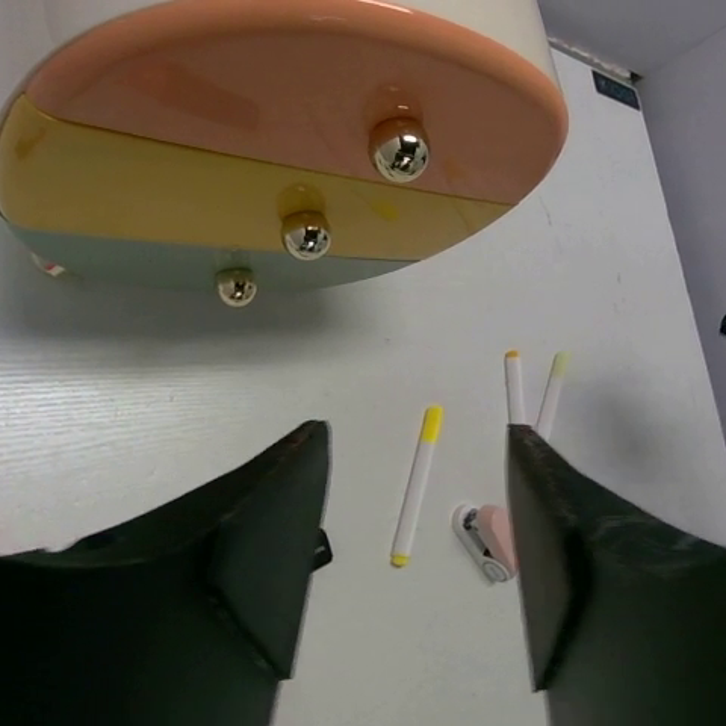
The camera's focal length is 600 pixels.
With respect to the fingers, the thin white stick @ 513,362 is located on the right.
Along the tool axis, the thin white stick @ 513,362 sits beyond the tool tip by 26.9 centimeters.
